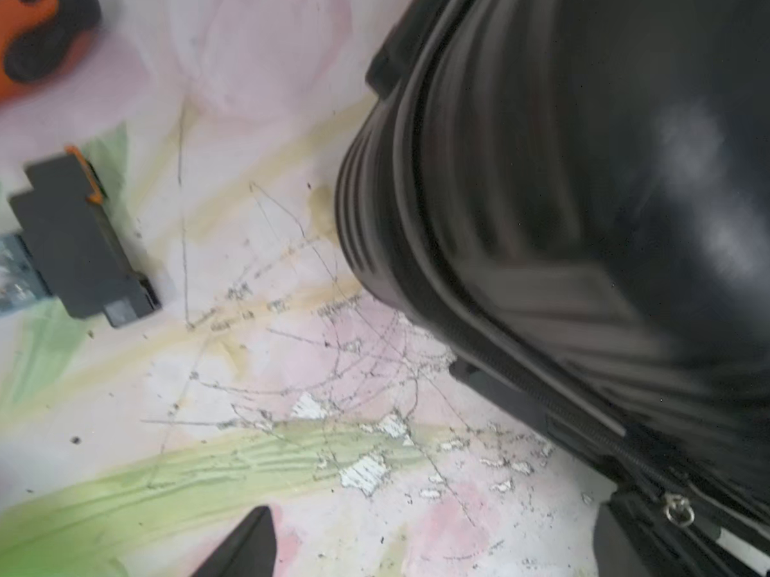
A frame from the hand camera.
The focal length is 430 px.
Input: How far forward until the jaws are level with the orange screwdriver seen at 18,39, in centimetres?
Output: 13.8
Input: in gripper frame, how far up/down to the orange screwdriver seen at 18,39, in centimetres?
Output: up 9.3
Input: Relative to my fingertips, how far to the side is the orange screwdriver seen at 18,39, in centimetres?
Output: left 17.2
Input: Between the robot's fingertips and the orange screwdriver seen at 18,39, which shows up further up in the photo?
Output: the orange screwdriver seen at 18,39
